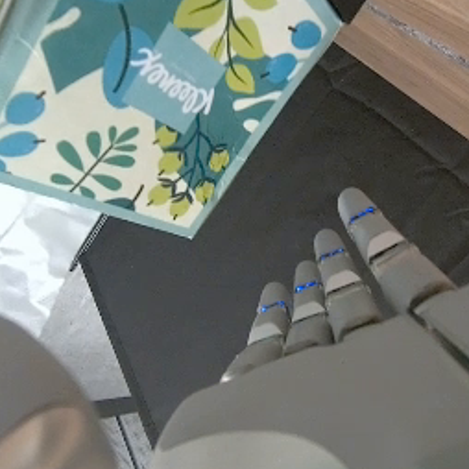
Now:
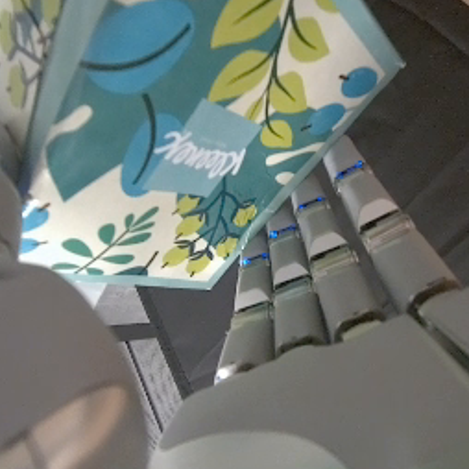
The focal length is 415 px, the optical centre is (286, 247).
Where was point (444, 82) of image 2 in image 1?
[390, 160]
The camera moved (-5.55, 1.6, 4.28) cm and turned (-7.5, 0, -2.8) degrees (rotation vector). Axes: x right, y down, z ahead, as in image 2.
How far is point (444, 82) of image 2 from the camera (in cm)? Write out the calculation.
Match in image 1: (390, 160)
Lens distortion: small, but non-square pixels can throw off triangulation
Depth by eye ≈ 62.8 cm
